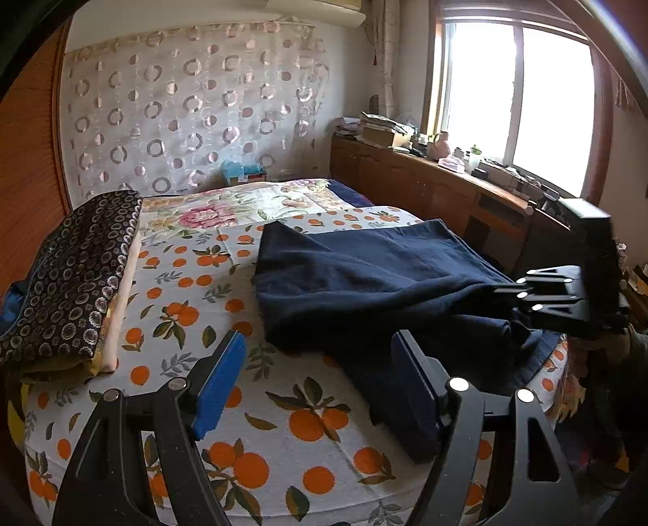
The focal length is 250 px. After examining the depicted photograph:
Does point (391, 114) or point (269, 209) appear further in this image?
point (391, 114)

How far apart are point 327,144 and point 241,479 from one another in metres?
2.41

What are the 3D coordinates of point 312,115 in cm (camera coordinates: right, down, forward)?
(-4.7, -139.3, 189.2)

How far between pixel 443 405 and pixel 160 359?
0.712 ft

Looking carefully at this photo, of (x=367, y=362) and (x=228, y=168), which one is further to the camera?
(x=228, y=168)

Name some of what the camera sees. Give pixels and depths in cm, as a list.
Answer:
- navy blue garment [365, 279]: 24.7 cm
- wooden cabinet [425, 194]: 147.4 cm
- orange-print bed sheet [284, 425]: 15.4 cm

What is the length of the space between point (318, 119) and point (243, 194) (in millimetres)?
1248

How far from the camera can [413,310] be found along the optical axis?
0.649 ft

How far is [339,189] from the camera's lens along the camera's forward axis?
1425 millimetres

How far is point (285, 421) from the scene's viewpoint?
156 mm

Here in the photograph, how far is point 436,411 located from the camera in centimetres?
6.2

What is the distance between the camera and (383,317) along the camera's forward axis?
20.3 centimetres

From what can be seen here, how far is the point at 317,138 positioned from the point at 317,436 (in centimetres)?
231.8

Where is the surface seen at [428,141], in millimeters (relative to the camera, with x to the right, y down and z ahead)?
(855, -1022, 1618)

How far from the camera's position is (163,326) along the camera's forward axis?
211mm

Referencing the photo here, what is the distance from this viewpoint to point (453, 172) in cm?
128.0

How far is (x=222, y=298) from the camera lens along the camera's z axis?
0.833 ft
